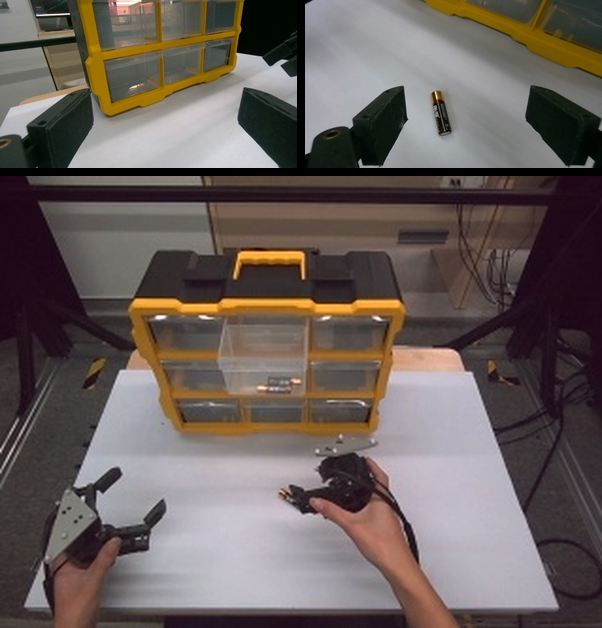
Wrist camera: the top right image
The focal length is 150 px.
need width of the black-and-copper AA battery near <441, 113>
In centimeters, please.
Answer: 1.3 cm
What's the depth to the black-and-copper AA battery near <441, 113> in centimeters?
Answer: 16.3 cm
real length of the black-and-copper AA battery near <441, 113> in centimeters?
Answer: 4.9 cm
